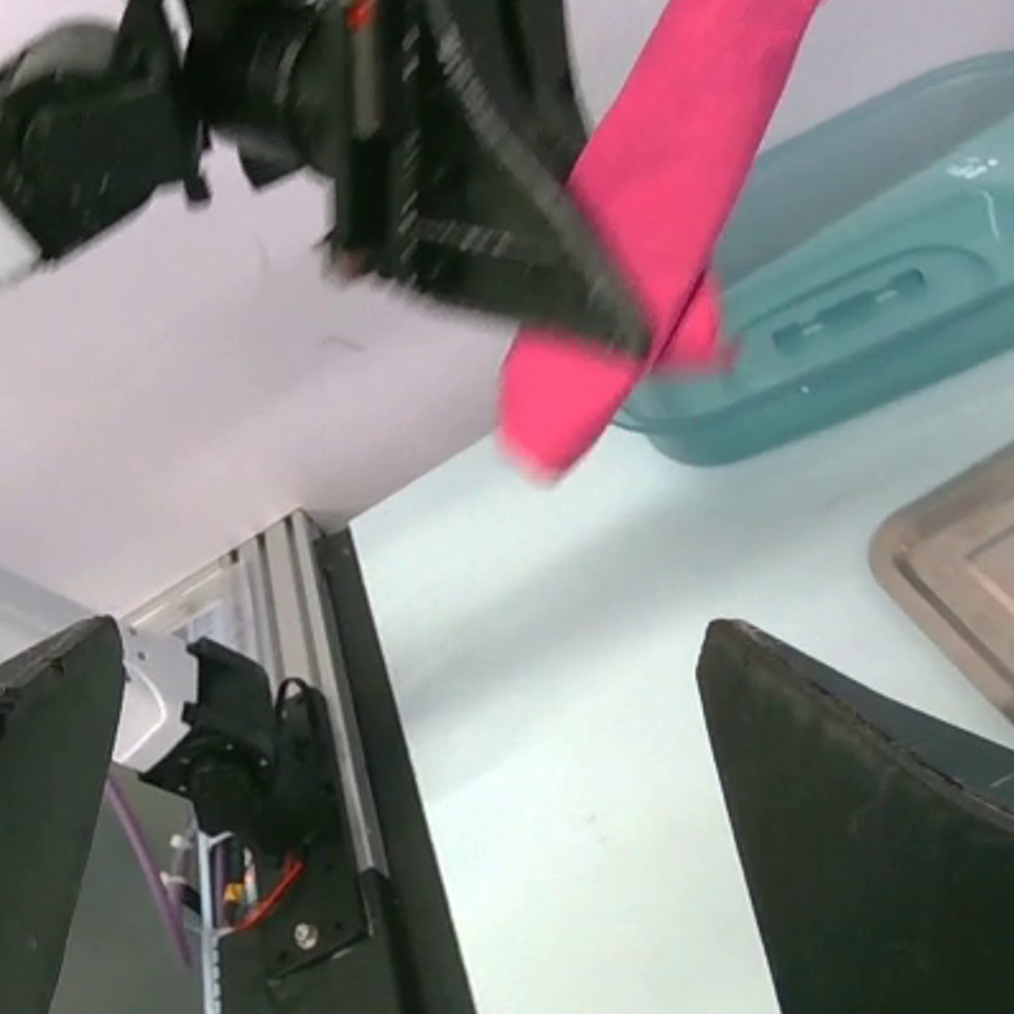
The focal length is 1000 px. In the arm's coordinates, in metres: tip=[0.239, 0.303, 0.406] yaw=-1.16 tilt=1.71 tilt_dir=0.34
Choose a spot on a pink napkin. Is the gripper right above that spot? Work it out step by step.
Pink napkin: pixel (658, 174)
Going straight down, the gripper lands: below the image
Error right in the image: about 0.058 m
Error up in the image: about 0.141 m
Image right, in the arm's axes = (cos(yaw), sin(yaw)) = (cos(-1.16), sin(-1.16)) = (0.399, -0.917)
Image up, in the arm's axes = (-sin(yaw), cos(yaw)) = (0.917, 0.399)
Move = error right * image right + error up * image up = 0.058 * (0.399, -0.917) + 0.141 * (0.917, 0.399) = (0.152, 0.003) m
Target = tip + move = (0.239, 0.303) + (0.152, 0.003) = (0.391, 0.306) m
Distance to move = sqrt(0.152^2 + 0.003^2) = 0.152 m
Lined up (within 0.02 m)? 0.152 >= 0.02, so no
